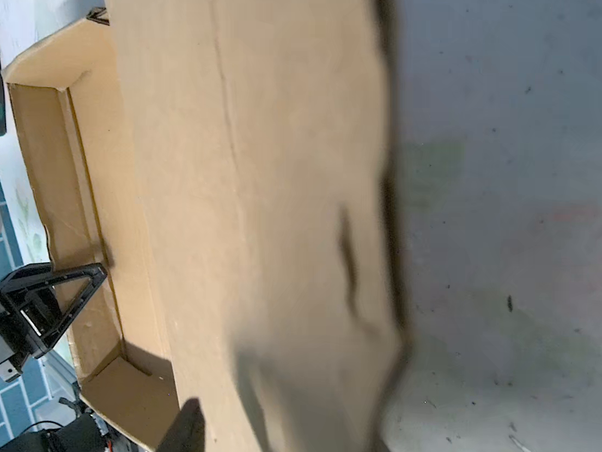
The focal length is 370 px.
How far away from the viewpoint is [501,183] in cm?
15.4

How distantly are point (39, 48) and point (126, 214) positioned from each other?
13.7 cm

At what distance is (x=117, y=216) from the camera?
1.064 ft

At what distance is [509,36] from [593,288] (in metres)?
0.091

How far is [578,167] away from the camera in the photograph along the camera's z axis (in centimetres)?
13.9

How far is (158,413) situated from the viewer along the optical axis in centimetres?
33.0

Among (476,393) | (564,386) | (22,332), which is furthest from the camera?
(22,332)

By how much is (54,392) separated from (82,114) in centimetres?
69.5

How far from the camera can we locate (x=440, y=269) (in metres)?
0.178

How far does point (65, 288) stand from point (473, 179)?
1.126 feet

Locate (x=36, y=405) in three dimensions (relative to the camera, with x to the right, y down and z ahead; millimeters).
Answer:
(-567, 358, 754)

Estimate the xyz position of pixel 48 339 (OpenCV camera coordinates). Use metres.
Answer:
(-0.229, 0.097, 0.318)

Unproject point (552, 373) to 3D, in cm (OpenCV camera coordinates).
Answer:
(10.1, 5.5, 16.4)

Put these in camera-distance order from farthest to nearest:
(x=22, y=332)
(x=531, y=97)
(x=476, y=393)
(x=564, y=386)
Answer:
(x=22, y=332)
(x=476, y=393)
(x=564, y=386)
(x=531, y=97)

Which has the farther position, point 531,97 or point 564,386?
point 564,386

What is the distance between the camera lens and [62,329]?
32.2 cm

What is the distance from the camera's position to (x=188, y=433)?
81 mm

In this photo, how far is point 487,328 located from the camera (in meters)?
0.174

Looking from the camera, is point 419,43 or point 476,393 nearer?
point 419,43

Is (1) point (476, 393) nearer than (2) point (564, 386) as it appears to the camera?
No

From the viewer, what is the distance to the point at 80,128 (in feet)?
1.045

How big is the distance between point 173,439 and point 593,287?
0.151 m

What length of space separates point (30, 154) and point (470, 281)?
342mm
